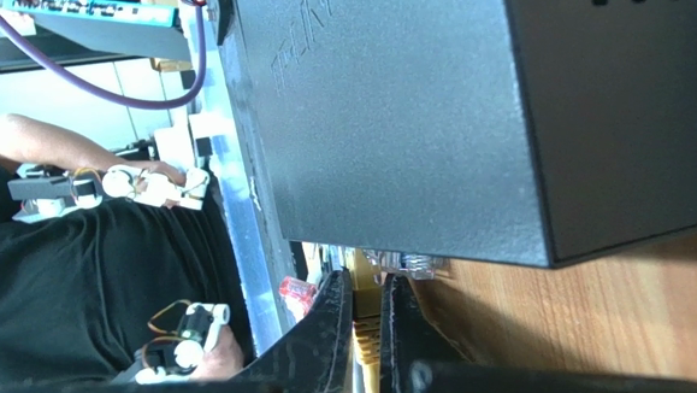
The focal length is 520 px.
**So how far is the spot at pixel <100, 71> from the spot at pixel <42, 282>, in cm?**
355.5

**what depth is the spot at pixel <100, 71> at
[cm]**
403.1

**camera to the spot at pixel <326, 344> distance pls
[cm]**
9.2

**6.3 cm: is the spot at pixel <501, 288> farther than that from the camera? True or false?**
true

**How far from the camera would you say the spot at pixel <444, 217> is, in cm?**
7.1

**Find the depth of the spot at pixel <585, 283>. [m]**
0.083

